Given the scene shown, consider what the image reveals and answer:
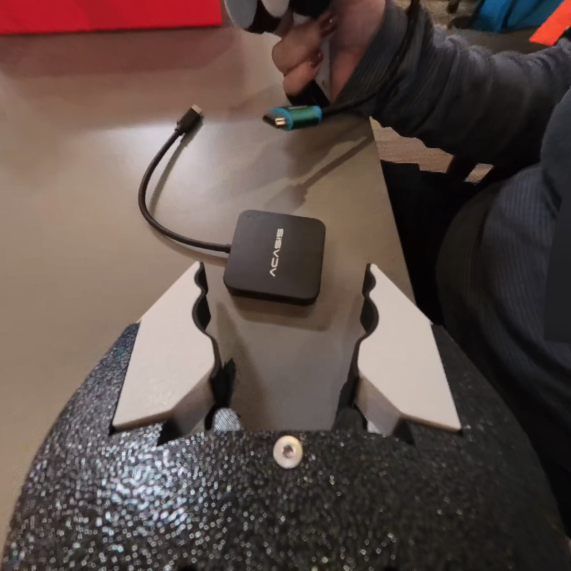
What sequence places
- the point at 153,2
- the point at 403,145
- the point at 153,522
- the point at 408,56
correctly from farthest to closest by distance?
the point at 403,145
the point at 153,2
the point at 408,56
the point at 153,522

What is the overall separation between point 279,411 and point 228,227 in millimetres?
128

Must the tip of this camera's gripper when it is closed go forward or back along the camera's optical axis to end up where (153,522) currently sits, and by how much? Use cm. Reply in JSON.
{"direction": "back", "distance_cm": 11.2}

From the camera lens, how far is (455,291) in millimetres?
249

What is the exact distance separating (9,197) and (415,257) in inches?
15.89

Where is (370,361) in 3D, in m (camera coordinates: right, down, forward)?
(0.026, 0.023, 0.074)

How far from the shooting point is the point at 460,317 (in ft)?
0.791

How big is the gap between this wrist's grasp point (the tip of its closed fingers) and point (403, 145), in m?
1.375

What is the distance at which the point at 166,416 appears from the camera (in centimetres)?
6.0

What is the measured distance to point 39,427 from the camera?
12.8 cm

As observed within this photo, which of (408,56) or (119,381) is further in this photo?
(408,56)

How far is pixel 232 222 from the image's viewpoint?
0.585 feet

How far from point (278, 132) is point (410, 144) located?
1.296 meters

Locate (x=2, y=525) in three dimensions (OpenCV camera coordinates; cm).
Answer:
(-13.3, 11.3, 11.3)

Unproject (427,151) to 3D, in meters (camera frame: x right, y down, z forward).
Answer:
(0.701, -0.658, 1.180)

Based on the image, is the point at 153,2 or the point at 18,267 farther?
the point at 153,2

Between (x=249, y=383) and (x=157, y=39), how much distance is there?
36.2cm

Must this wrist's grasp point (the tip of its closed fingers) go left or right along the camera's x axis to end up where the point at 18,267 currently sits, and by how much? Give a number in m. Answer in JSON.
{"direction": "left", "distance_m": 0.179}

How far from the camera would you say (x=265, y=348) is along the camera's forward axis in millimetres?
146

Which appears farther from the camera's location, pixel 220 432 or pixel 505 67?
pixel 505 67

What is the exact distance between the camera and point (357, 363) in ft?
0.240

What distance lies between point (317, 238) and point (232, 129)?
13.8 centimetres

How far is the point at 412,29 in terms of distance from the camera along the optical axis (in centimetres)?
18.3

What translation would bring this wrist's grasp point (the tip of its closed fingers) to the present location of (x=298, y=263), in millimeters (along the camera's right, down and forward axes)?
(8, 1, 0)

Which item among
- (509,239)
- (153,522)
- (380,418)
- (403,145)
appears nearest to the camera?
(153,522)

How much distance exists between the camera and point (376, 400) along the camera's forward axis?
0.066 meters
